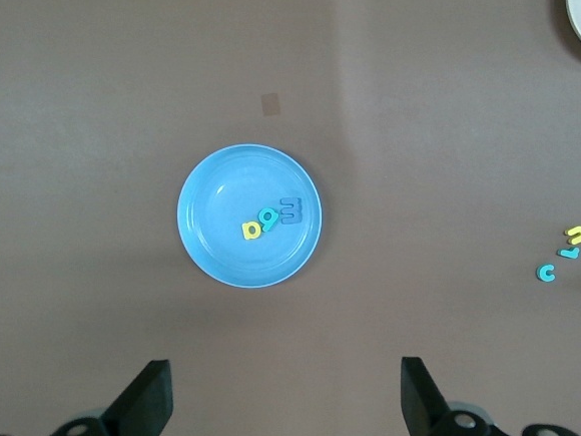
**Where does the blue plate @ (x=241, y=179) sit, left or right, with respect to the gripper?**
left

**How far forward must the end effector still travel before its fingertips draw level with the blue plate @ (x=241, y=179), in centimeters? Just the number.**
39.0

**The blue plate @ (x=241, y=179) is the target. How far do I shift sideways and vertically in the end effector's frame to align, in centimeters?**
left: 9.0, up: 8.3

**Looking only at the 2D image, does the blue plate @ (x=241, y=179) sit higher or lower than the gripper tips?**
higher

